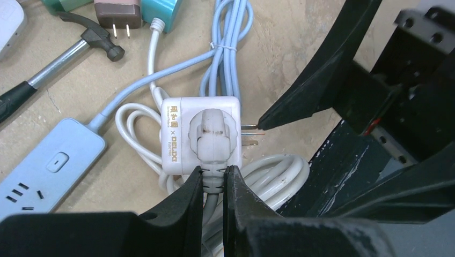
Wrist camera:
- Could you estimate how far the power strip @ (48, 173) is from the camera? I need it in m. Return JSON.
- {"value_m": 0.198}
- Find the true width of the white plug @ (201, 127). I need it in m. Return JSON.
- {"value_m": 0.054}
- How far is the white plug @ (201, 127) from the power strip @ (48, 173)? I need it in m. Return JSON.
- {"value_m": 0.157}
